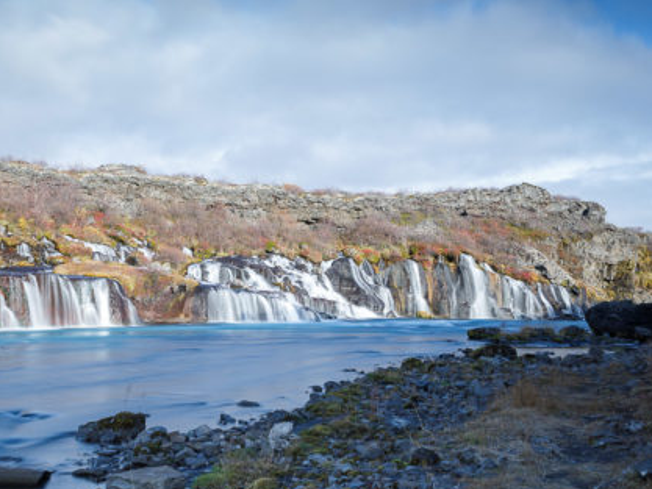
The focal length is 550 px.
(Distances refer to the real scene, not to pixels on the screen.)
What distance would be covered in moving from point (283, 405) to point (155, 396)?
125 inches

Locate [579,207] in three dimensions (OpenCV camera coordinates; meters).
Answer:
(31.36, -4.49, 74.42)

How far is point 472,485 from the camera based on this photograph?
18.0ft

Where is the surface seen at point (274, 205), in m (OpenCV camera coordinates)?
(-6.18, -4.47, 64.69)

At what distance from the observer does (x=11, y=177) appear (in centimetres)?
5140

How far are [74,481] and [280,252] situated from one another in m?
42.7

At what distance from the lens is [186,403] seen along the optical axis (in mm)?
11554

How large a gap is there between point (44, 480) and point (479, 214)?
7158 cm

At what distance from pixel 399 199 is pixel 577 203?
22.2 meters

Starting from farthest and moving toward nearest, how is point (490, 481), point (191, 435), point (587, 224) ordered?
point (587, 224)
point (191, 435)
point (490, 481)

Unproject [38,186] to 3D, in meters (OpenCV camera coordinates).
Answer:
(-28.25, -5.70, 51.92)

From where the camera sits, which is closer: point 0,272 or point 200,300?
point 0,272

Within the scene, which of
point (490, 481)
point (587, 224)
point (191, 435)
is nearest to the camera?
point (490, 481)

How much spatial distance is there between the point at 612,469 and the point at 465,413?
11.4 feet

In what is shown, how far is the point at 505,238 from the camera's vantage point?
67.5 m

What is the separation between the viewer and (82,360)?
58.1 feet

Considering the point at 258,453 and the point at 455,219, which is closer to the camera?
the point at 258,453

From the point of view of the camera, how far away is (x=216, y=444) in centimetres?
765

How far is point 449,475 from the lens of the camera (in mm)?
5938

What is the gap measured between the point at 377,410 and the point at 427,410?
869 millimetres

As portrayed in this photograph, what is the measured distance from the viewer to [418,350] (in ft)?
75.0

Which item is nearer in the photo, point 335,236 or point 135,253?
point 135,253

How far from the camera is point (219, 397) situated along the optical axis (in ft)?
40.4
